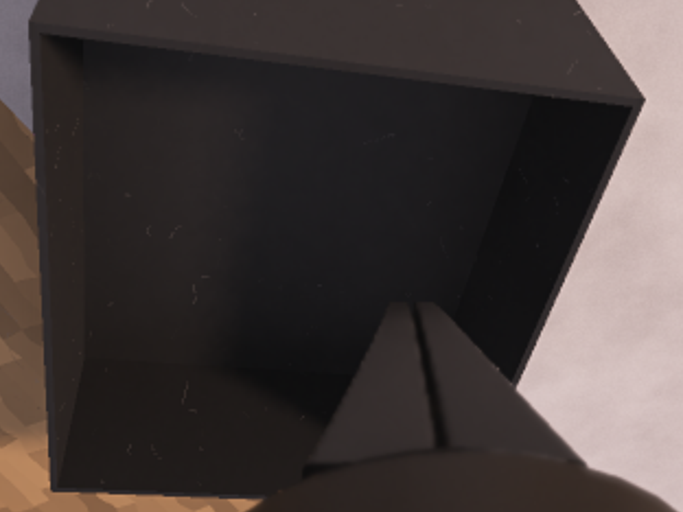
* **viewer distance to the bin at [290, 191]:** 28 centimeters
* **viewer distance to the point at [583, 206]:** 23 centimeters
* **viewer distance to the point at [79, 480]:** 29 centimeters
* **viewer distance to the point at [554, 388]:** 36 centimeters
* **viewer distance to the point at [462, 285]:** 32 centimeters
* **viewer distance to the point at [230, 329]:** 32 centimeters
